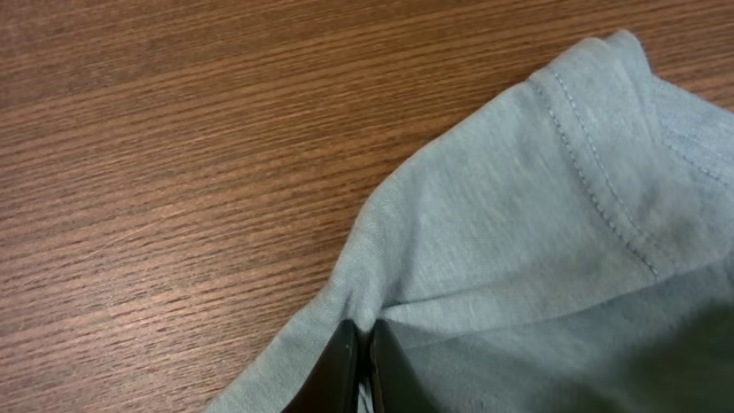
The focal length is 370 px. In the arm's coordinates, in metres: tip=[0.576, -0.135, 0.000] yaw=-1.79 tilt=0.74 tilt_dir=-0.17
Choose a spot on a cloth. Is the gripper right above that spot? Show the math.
Cloth: pixel (536, 257)
Going straight down, the gripper lands at: (365, 337)
Offset right in the image ≈ 0.048 m
Offset up in the image ≈ 0.022 m
Image right, in the arm's axes = (cos(yaw), sin(yaw)) = (cos(-1.79), sin(-1.79)) = (-0.217, -0.976)
Image up, in the arm's axes = (-sin(yaw), cos(yaw)) = (0.976, -0.217)
Move = offset right · image right + offset up · image up = 0.048 · (-0.217, -0.976) + 0.022 · (0.976, -0.217) = (0.011, -0.052) m
Goal = tip + move = (0.576, -0.135) + (0.011, -0.052) = (0.587, -0.187) m
Length of the move = √(0.011² + (-0.052)²) = 0.053 m
Lined up (within 0.02 m)? 0.053 ≥ 0.02, so no
